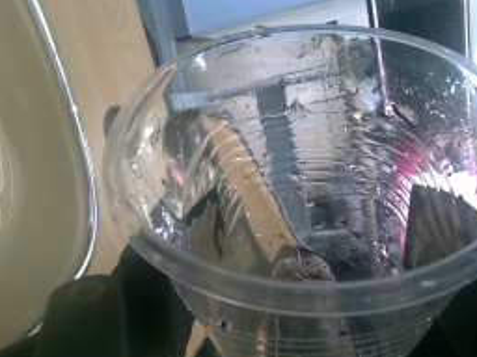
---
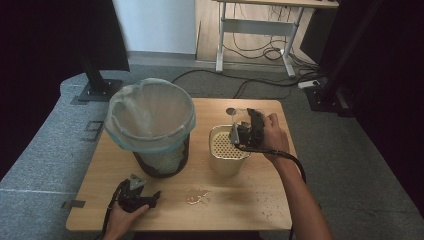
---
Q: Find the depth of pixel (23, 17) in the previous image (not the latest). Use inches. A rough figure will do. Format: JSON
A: {"estimate_in": 6}
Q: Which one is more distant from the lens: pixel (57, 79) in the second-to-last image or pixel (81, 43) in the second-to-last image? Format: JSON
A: {"estimate": "pixel (81, 43) in the second-to-last image"}
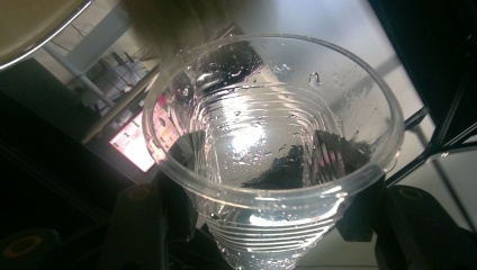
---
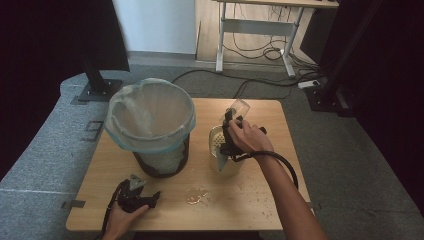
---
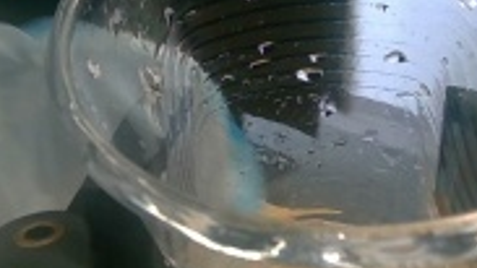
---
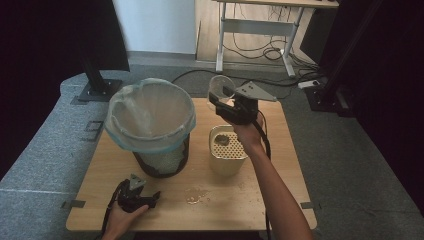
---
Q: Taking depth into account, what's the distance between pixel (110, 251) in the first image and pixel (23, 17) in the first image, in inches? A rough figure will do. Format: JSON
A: {"estimate_in": 9}
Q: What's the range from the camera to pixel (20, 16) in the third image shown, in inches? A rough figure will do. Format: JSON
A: {"estimate_in": 4}
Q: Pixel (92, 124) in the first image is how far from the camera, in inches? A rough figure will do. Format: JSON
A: {"estimate_in": 13}
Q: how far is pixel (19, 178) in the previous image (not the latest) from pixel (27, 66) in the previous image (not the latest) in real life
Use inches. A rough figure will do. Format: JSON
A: {"estimate_in": 3}
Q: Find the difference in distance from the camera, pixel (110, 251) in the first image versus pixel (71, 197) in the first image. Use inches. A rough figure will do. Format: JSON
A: {"estimate_in": 7}
